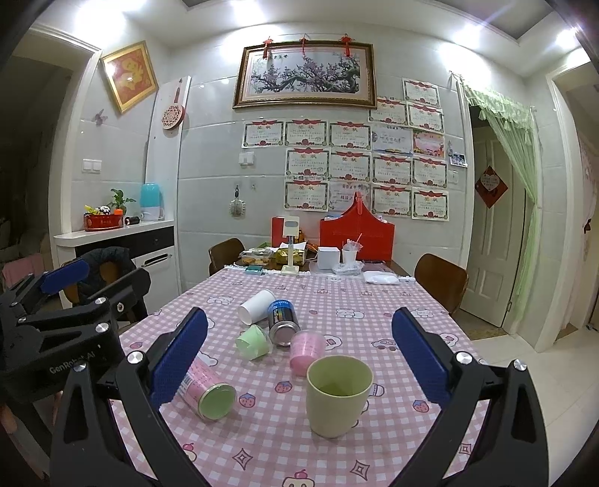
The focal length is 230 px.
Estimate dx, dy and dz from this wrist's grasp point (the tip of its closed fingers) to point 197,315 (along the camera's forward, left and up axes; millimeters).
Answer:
(-29, 50, 2)

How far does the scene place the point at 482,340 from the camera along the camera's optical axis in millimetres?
1422

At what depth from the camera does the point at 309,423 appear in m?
0.255

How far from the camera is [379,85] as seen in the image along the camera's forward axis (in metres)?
1.220

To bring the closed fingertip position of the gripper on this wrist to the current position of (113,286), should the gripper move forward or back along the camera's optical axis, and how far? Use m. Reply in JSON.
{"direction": "back", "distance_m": 0.028}

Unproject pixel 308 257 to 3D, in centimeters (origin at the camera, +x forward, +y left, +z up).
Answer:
(126.1, -5.1, -6.9)

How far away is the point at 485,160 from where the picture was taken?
1.645m

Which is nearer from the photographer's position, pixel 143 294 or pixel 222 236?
pixel 143 294

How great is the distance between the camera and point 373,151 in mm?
1316

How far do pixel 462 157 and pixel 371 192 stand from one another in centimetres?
74.7

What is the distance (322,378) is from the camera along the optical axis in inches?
10.68

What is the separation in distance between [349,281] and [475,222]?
1933 mm

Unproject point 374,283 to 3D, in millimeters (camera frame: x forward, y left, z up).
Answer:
(854, -292, -150)

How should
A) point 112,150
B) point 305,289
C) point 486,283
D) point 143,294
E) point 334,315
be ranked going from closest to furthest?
point 143,294, point 334,315, point 305,289, point 112,150, point 486,283

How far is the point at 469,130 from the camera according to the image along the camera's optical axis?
3.837 ft

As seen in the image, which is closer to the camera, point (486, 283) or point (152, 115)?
point (152, 115)

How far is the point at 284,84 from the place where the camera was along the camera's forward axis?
4.237ft

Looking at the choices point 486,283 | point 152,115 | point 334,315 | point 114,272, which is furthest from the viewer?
point 486,283

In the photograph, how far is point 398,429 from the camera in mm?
226

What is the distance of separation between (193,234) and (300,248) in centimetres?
90.1

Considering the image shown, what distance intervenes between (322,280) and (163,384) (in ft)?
2.762

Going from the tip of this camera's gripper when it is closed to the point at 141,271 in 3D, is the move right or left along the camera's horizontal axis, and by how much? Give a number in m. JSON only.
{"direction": "left", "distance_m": 0.104}

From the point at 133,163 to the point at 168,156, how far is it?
0.299m

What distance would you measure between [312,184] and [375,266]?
635 millimetres

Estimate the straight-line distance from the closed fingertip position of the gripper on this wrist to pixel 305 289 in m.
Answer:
0.676

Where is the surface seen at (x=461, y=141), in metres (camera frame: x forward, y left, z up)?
(1.202, -1.133, 0.719)

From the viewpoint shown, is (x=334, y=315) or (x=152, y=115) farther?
(x=152, y=115)
